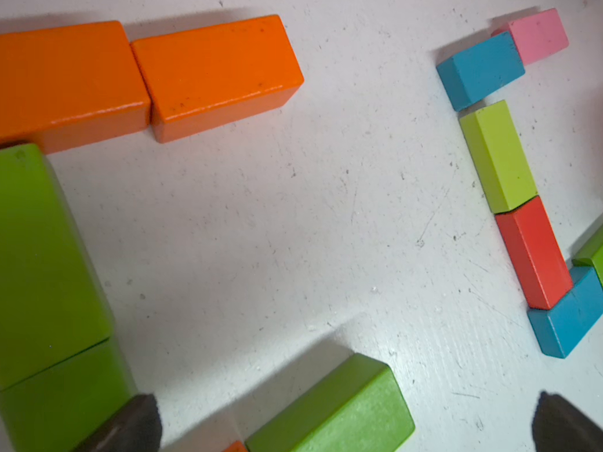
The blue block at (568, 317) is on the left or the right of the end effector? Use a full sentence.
In this image, the blue block at (568, 317) sits on the gripper's right.
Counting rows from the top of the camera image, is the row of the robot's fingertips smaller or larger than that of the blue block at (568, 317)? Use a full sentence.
The row number is larger for the robot's fingertips.
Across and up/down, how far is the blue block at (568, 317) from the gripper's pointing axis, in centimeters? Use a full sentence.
The in-plane displacement from the gripper axis to the blue block at (568, 317) amounts to 14 cm right and 8 cm down.
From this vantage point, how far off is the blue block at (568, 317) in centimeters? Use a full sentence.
The blue block at (568, 317) is at a depth of 24 cm.
